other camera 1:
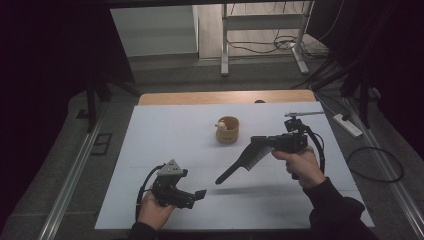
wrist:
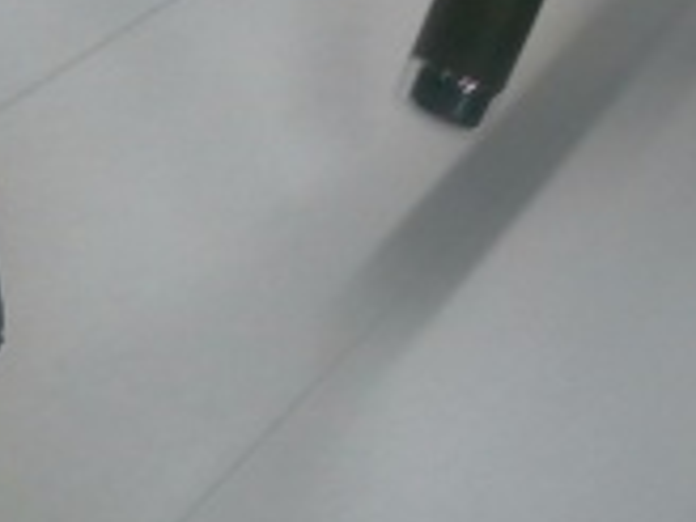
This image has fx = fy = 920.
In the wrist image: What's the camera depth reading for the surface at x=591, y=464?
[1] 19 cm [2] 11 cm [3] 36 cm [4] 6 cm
[1] 19 cm
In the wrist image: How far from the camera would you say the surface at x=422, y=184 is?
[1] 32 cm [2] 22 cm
[2] 22 cm
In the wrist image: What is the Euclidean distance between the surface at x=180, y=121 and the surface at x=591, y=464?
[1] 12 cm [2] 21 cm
[1] 12 cm
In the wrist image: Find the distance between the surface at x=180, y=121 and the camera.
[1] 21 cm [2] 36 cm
[1] 21 cm
